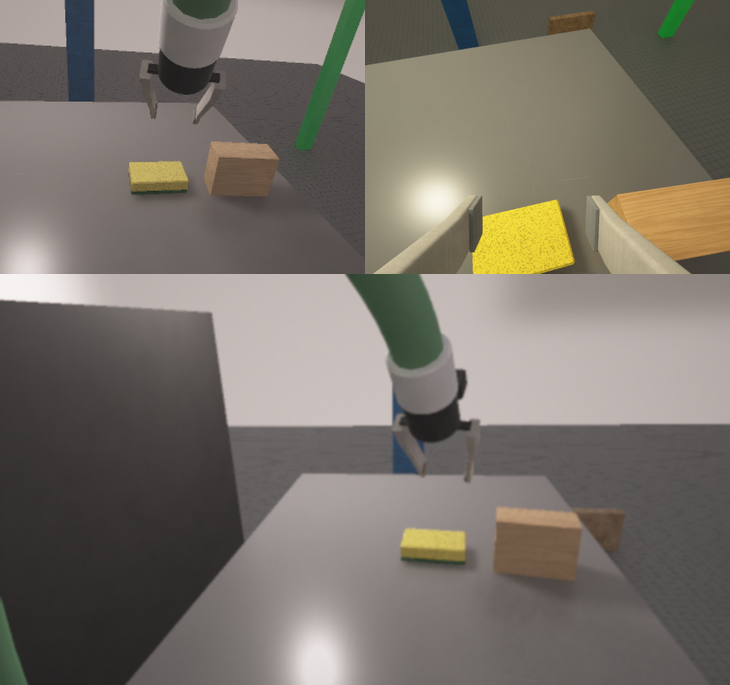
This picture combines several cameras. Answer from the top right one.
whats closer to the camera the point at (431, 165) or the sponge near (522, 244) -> the sponge near (522, 244)
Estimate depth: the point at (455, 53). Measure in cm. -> 40.4cm
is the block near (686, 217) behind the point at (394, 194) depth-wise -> no
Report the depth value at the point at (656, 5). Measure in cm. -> 219.1cm
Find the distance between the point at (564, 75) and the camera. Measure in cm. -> 38.1cm
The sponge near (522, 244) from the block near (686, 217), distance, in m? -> 0.151m
